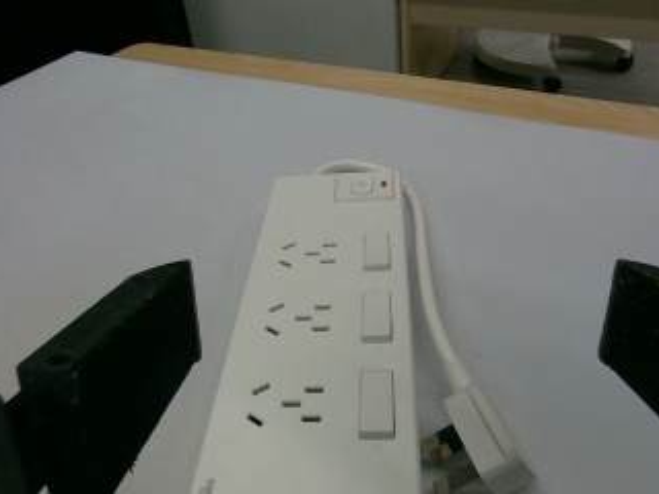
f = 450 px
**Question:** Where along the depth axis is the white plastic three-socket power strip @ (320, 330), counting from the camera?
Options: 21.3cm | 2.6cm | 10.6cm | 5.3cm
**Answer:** 21.3cm

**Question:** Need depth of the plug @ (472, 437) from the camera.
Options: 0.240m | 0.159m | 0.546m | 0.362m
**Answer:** 0.159m

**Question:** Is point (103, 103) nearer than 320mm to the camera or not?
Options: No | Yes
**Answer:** No

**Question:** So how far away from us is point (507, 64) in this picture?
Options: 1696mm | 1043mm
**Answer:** 1696mm

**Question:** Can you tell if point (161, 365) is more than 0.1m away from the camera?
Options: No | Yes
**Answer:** No

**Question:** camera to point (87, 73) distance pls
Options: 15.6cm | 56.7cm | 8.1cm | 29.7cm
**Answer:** 56.7cm

